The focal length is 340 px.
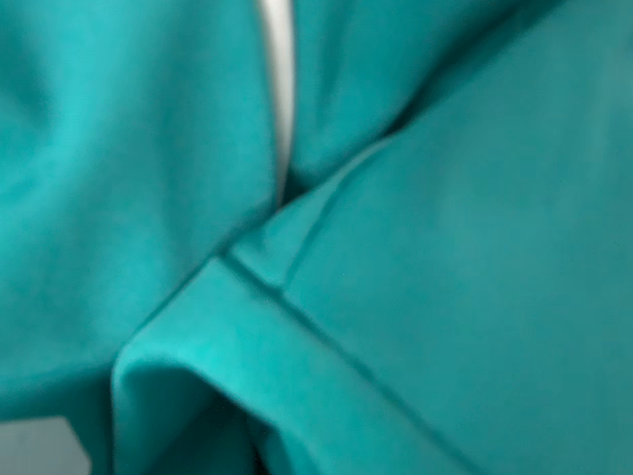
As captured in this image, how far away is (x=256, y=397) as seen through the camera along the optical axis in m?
0.075

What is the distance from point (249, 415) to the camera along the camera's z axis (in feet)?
0.264

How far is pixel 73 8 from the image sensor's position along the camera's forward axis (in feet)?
0.158

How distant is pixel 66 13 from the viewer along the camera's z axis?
4.8cm

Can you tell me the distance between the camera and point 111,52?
1.96 inches

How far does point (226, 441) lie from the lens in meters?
0.076

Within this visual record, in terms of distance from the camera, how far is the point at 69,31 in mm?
49

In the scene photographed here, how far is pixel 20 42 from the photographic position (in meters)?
0.047
